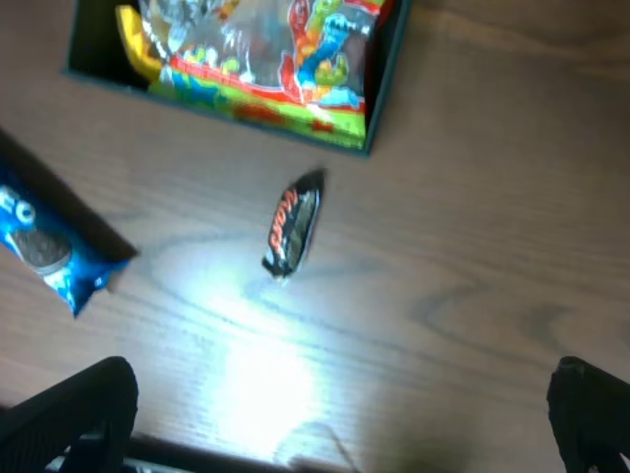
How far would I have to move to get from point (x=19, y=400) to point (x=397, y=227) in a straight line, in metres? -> approx. 0.368 metres
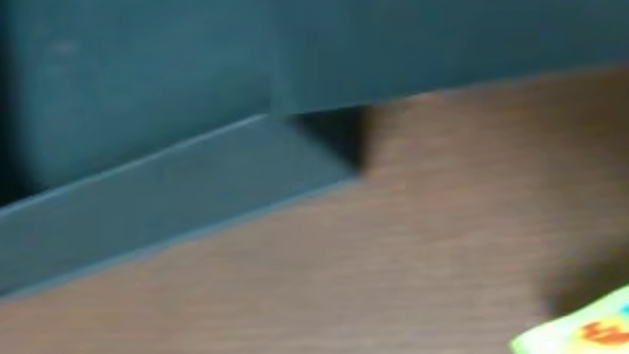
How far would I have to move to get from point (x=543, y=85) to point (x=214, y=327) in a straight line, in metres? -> approx. 0.164 metres
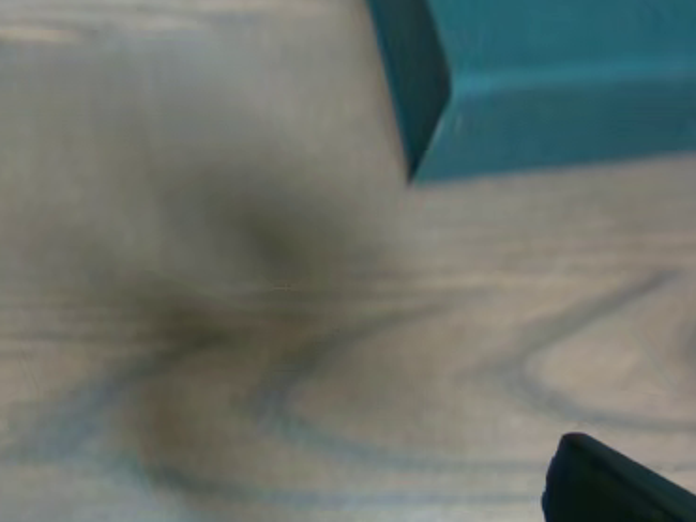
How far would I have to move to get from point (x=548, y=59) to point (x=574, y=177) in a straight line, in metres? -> approx. 0.095 metres
